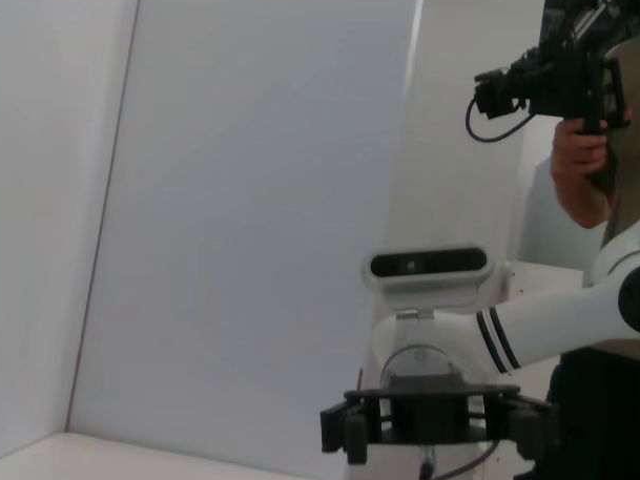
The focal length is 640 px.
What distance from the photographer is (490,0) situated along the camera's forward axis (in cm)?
175.5

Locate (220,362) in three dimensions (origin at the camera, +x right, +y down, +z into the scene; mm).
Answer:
(-133, 164, 853)

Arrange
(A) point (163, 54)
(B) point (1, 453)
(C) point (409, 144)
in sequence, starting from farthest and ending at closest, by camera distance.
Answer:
1. (C) point (409, 144)
2. (A) point (163, 54)
3. (B) point (1, 453)

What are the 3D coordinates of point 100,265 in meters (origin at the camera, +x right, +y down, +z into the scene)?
(-0.303, 0.035, 0.885)

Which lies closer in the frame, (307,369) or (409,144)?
(307,369)

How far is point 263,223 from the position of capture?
859 millimetres

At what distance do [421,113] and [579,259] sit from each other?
78.3 centimetres

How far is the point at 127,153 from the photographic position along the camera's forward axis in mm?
897

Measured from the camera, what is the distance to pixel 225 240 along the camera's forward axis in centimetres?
86.5

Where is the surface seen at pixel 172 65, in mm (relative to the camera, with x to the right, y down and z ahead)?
(-205, -243, 895)

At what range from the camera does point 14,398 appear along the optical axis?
0.740m

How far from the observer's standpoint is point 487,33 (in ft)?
5.744

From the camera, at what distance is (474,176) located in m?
1.728

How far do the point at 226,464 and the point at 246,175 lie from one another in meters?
0.382

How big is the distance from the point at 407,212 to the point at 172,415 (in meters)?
0.994

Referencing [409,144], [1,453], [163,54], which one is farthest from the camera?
[409,144]

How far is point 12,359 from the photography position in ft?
2.383

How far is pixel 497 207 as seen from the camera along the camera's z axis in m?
1.714

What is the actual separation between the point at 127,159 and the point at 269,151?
0.666 ft

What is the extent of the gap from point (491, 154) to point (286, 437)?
113.5 centimetres

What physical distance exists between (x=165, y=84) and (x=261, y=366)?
1.348 feet

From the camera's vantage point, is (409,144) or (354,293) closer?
(354,293)
